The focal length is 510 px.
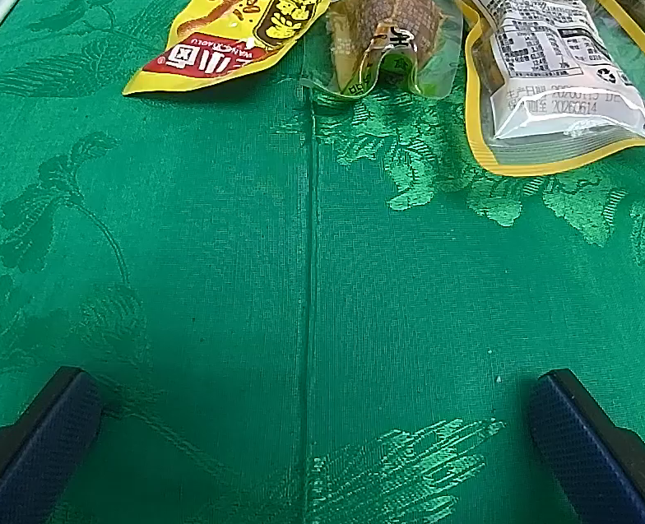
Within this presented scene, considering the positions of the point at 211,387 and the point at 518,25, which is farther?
the point at 518,25

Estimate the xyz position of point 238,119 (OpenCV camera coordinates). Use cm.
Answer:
(-2.8, -4.7, 16.2)

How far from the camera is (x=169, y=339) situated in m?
0.121

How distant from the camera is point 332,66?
0.568 ft

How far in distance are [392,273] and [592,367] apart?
0.059 meters

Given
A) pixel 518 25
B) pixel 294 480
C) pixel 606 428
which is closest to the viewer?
pixel 606 428

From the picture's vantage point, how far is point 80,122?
163 mm

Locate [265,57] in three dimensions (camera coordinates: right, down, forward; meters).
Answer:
(-0.019, -0.070, 0.163)

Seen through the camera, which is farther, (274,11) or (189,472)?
(274,11)

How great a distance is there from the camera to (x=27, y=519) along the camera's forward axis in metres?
0.071

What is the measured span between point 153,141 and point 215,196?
0.034 m

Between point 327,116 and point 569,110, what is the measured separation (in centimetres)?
8.0

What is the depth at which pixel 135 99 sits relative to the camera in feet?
0.555

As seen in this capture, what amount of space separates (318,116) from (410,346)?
84 millimetres

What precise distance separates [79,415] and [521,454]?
0.100 metres

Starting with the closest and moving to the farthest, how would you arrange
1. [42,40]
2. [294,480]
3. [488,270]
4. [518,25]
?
1. [294,480]
2. [488,270]
3. [518,25]
4. [42,40]

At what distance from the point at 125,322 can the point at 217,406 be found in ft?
0.109

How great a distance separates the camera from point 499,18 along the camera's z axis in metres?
0.161

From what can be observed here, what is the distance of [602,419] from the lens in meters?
0.086

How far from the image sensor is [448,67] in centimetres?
15.7

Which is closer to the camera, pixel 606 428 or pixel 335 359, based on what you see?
pixel 606 428

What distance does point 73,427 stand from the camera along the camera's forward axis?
9.5 cm

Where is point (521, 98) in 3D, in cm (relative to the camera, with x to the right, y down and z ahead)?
(6.3, -5.0, 14.5)
